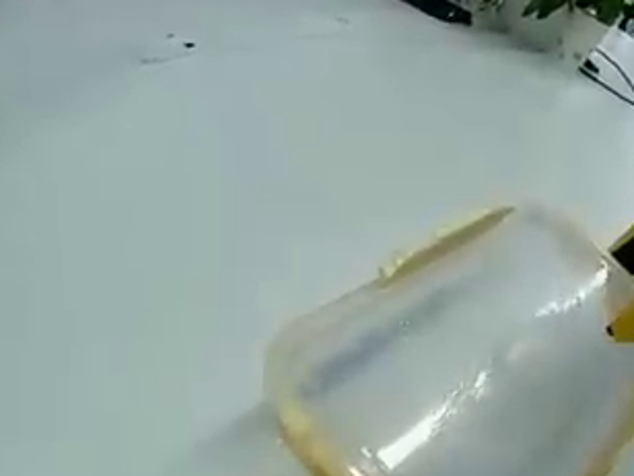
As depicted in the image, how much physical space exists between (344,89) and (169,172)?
184 mm

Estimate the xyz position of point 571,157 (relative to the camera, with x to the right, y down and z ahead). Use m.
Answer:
(0.262, -0.093, 0.401)

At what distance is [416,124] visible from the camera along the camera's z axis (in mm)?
367

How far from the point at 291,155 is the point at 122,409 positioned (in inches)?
7.85

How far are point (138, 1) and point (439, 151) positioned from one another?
459 millimetres

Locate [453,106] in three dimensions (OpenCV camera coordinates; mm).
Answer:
(130, -135, 410)

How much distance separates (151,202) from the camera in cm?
25.9

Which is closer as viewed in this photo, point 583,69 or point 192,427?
point 192,427

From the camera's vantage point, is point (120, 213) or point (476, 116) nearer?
point (120, 213)

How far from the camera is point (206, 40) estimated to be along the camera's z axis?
42.0 centimetres

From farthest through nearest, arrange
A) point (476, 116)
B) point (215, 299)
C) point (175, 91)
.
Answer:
point (476, 116), point (175, 91), point (215, 299)

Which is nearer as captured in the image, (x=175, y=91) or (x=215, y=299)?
(x=215, y=299)

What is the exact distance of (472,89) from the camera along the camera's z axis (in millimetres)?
450

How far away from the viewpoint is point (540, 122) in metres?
0.44

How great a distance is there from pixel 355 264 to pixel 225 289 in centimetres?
7.5

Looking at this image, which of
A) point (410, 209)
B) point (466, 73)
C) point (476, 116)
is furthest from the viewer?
point (466, 73)

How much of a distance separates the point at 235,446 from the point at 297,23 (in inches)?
18.21

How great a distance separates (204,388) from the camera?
0.617 feet

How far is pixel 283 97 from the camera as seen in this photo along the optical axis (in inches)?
14.14

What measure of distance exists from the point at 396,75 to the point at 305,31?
0.412ft

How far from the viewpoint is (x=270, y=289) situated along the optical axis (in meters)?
0.23

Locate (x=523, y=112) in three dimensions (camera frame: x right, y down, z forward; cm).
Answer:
(22.6, -15.1, 44.5)

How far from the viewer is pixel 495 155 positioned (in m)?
0.36
